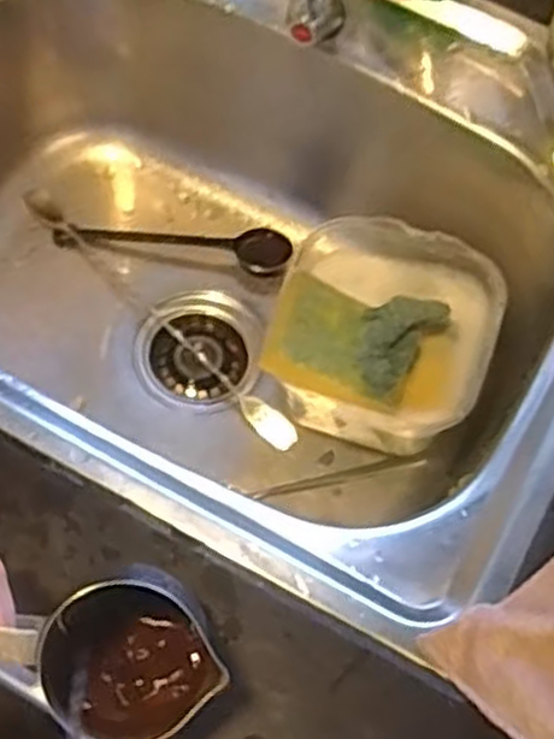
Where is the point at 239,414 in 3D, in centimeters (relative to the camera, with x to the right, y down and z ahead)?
(-3.2, 4.1, 74.6)

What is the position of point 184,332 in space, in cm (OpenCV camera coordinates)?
(-8.0, -2.7, 78.3)

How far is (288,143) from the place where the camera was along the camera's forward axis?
80.4 centimetres

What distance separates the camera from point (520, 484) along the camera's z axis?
527 mm

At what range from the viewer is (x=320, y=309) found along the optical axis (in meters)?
0.66

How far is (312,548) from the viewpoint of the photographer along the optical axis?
20.09 inches

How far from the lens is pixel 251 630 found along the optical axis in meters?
0.47

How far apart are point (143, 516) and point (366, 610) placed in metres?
0.13

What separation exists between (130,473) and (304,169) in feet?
1.30

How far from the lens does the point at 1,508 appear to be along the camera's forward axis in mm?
484

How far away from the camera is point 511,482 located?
0.53 m

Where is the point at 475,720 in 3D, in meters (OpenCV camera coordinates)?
(0.104, 0.185, 0.454)

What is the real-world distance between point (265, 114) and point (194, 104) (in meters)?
0.08

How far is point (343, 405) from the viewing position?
64.6 centimetres

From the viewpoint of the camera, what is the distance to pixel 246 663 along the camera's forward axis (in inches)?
17.91
